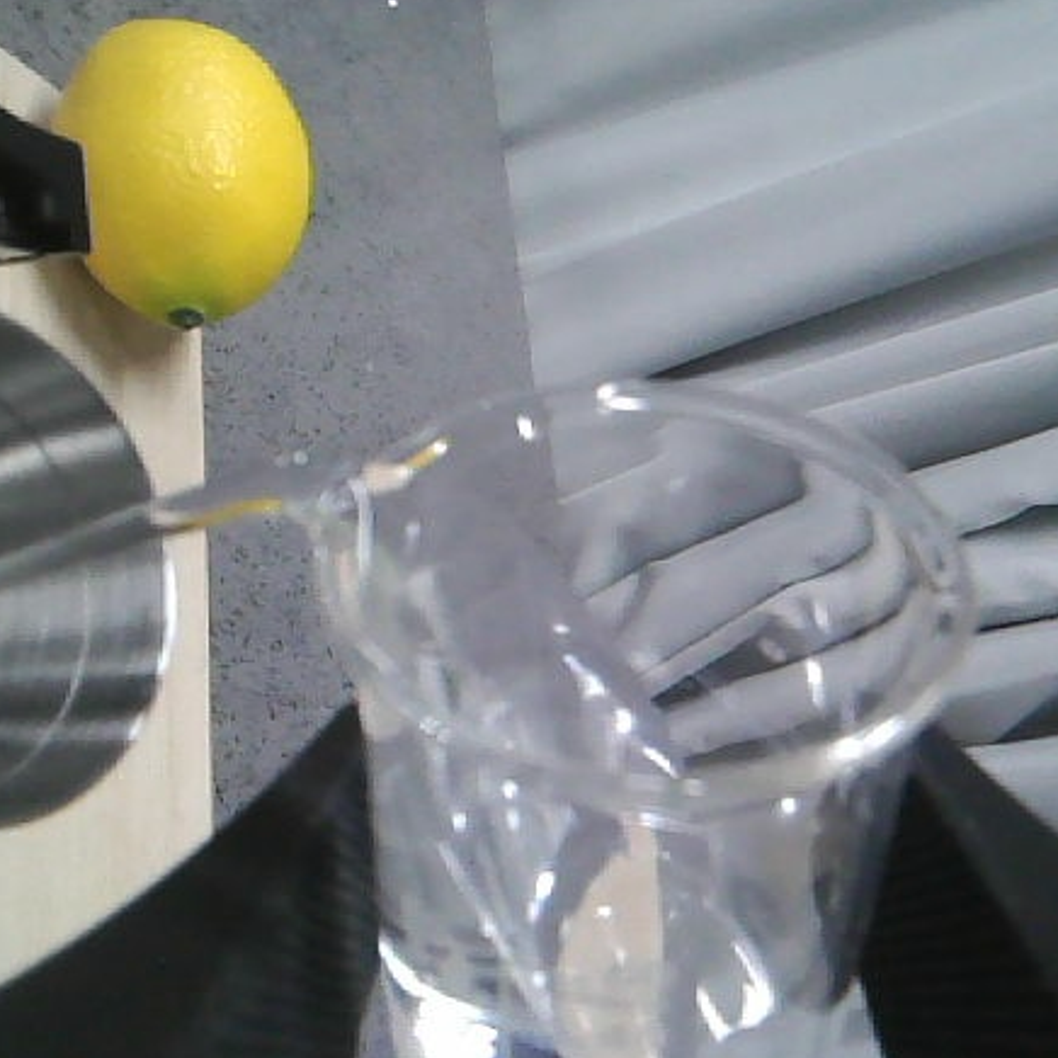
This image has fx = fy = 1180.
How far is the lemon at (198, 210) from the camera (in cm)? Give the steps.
True size ≈ 7.7 cm
Edges: (155, 20), (223, 315)
Size in the image = √((223 - 155)² + (315 - 20)²) = 303 px
Depth = focal length × true size / size in the image = 1180 × 7.7 / 303 = 30.0 cm
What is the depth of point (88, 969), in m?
0.071
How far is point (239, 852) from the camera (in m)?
0.085
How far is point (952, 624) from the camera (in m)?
0.289
